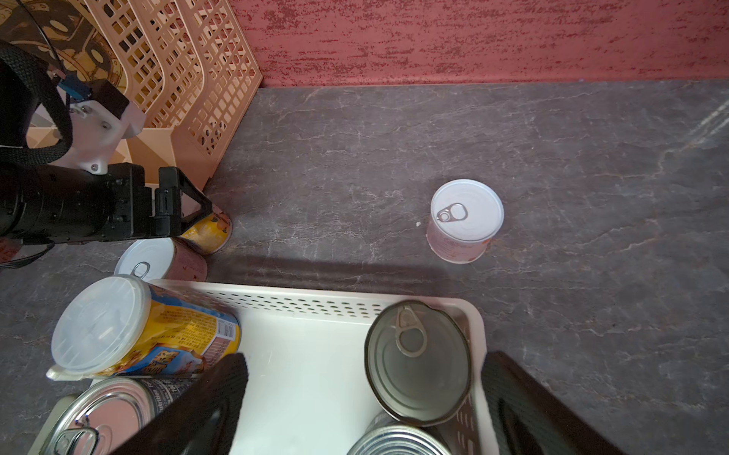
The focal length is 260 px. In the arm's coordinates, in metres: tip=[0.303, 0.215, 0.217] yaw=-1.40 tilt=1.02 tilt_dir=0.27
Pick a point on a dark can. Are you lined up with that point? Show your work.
Dark can: at (417, 363)
Going straight down, the gripper lands at: (385, 378)
Offset right in the picture ≈ 0.023 m
Offset up in the picture ≈ 0.009 m
Picture right, in the arm's axes = (cos(yaw), sin(yaw)) = (cos(-1.40), sin(-1.40)) = (0.170, -0.985)
Picture up, in the arm's axes = (-sin(yaw), cos(yaw)) = (0.985, 0.170)
Move = offset right × picture right + offset up × picture up = 0.023 × (0.170, -0.985) + 0.009 × (0.985, 0.170) = (0.013, -0.021) m
Target = tip + move = (0.303, 0.215) + (0.013, -0.021) = (0.316, 0.194) m
Distance to move = √(0.013² + (-0.021)²) = 0.025 m
Lined up (within 0.02 m)? 0.025 ≥ 0.02, so no
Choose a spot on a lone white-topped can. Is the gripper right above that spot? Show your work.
Lone white-topped can: at (464, 216)
Going straight down, the gripper lands at: (385, 378)
Offset right in the picture ≈ 0.089 m
Offset up in the picture ≈ 0.146 m
Picture right, in the arm's axes = (cos(yaw), sin(yaw)) = (cos(-1.40), sin(-1.40)) = (0.170, -0.985)
Picture up, in the arm's axes = (-sin(yaw), cos(yaw)) = (0.985, 0.170)
Move = offset right × picture right + offset up × picture up = 0.089 × (0.170, -0.985) + 0.146 × (0.985, 0.170) = (0.159, -0.063) m
Target = tip + move = (0.303, 0.215) + (0.159, -0.063) = (0.462, 0.152) m
Distance to move = √(0.159² + (-0.063)²) = 0.171 m
Lined up (within 0.02 m)? 0.171 ≥ 0.02, so no
